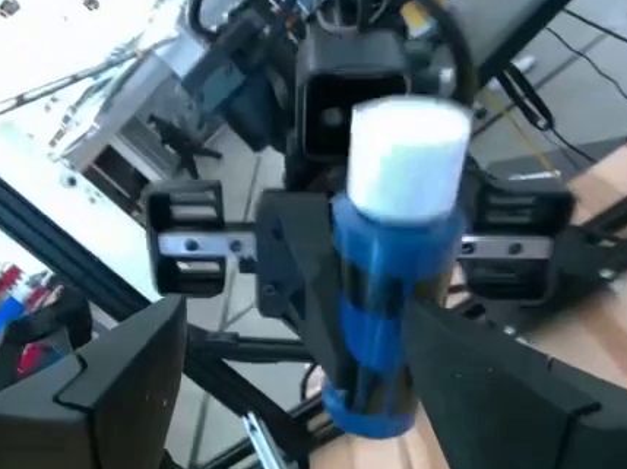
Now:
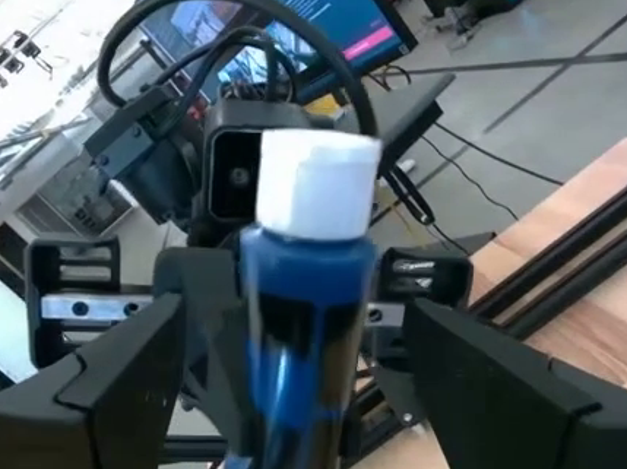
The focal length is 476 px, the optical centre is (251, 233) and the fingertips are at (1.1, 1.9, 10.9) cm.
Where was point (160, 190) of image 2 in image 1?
[254, 120]
